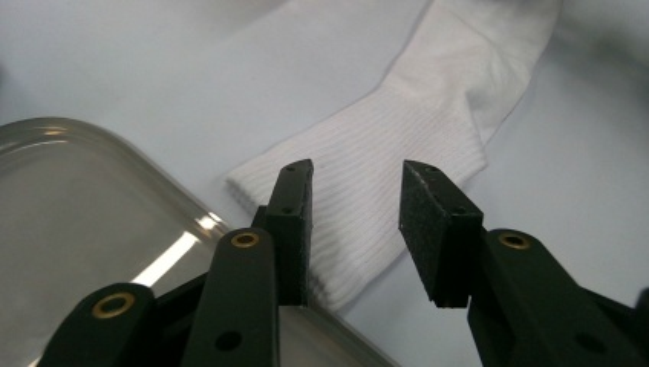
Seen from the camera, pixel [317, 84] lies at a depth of 0.172 m.
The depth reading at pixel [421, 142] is 0.168 m.
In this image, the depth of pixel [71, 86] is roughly 0.140 m.
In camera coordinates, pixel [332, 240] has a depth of 0.135 m.
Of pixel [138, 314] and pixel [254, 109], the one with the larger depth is pixel [254, 109].
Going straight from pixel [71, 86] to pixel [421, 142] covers 0.161 m.
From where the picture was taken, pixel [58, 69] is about 0.142 m away.
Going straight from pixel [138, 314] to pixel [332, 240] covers 0.087 m.
